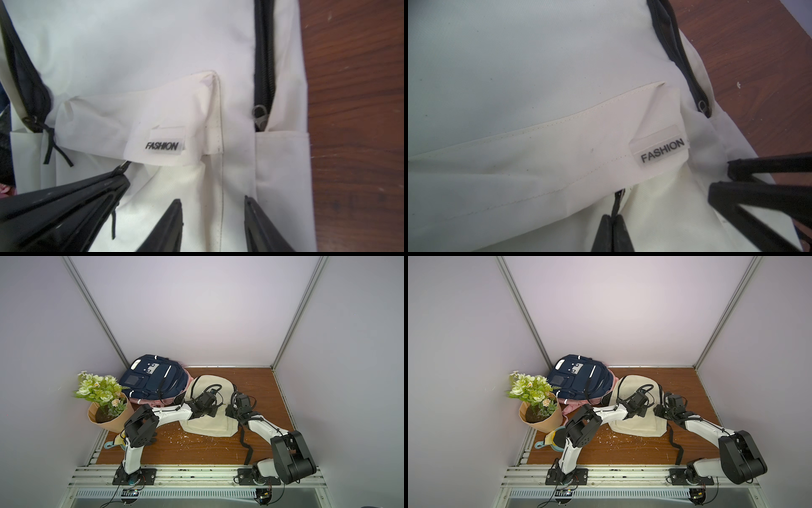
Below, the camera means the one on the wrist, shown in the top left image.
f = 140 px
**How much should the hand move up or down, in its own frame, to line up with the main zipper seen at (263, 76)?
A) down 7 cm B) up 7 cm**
B)

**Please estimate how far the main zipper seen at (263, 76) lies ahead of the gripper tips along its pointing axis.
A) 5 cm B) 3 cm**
A)

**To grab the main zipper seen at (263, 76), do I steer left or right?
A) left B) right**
B)

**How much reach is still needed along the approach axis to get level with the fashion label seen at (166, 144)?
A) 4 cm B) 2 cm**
A)

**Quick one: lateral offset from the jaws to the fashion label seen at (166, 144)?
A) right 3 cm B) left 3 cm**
B)

